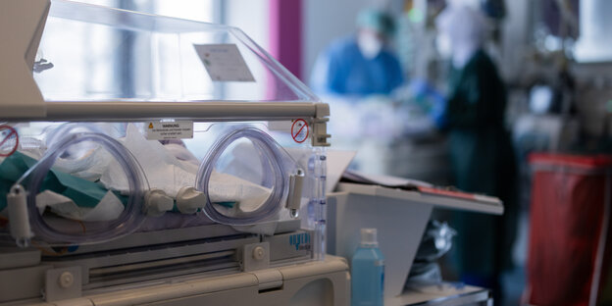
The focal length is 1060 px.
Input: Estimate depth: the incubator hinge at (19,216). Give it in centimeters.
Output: The incubator hinge at (19,216) appears at a camera distance of 137.1 cm.
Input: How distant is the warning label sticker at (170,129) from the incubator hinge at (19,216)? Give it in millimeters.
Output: Measured point to point, the incubator hinge at (19,216) and the warning label sticker at (170,129) are 246 mm apart.
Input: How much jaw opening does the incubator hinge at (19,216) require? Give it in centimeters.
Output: From the image, the width of the incubator hinge at (19,216) is estimated at 2.4 cm.
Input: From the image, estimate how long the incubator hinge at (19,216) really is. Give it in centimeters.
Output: In real life, the incubator hinge at (19,216) is about 8.1 cm long.
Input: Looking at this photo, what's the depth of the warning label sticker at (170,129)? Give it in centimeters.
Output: Seen from the camera, the warning label sticker at (170,129) lies at a depth of 149.2 cm.
